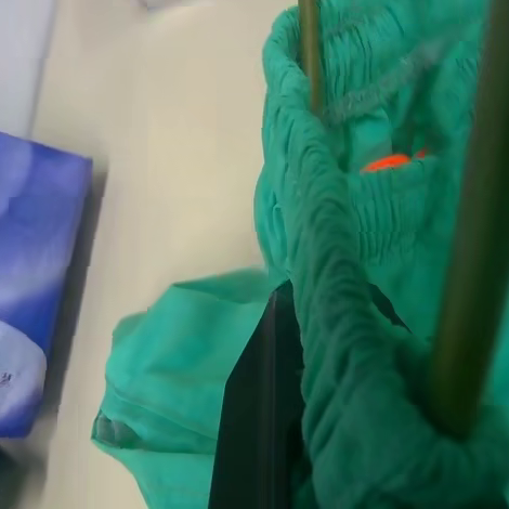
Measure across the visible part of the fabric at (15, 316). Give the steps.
Actual size ~ 23.8 cm
Opposite edges: (15, 138), (15, 435)
Size in pixels = 435 - 138 = 297 px
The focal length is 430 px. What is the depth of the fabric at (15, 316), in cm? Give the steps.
Depth = focal length * actual size / size in pixels = 430 * 23.8 / 297 = 34.5 cm
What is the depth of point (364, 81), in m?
0.131
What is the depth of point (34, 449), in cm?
35.8
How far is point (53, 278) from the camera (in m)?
0.345
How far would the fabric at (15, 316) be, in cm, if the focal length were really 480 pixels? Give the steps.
Depth = focal length * actual size / size in pixels = 480 * 23.8 / 297 = 38.5 cm
